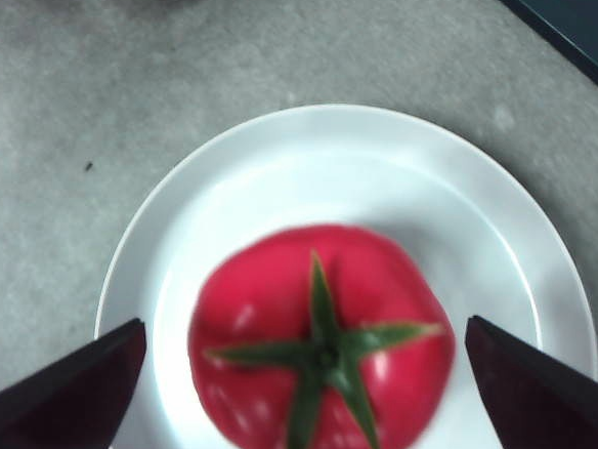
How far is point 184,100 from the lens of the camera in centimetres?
21.9

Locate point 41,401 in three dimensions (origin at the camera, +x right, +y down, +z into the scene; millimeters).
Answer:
(-46, 31, 83)

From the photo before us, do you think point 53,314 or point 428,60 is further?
point 53,314

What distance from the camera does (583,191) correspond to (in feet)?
0.57

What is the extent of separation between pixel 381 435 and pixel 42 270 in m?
0.18

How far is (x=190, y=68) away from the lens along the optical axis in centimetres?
22.1

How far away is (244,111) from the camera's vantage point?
21.1 cm

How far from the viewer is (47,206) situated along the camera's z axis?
230 millimetres

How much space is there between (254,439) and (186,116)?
149mm

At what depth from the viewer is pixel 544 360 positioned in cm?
9.6

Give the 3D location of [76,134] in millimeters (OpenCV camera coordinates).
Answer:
(-110, -44, 231)

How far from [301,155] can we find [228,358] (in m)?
0.10

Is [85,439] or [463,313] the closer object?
[85,439]

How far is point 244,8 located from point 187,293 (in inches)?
5.29

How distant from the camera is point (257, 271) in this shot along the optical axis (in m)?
0.14

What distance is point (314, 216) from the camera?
0.19 meters

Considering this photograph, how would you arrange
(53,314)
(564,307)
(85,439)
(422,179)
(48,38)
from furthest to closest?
(48,38), (53,314), (422,179), (564,307), (85,439)

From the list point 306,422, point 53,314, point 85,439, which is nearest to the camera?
point 85,439

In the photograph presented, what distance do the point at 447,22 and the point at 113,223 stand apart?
6.88 inches

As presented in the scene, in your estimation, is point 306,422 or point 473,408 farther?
point 473,408

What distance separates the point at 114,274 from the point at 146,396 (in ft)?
0.17

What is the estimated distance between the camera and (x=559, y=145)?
0.583ft

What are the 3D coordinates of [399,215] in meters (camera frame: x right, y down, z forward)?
(0.041, -0.004, 0.186)
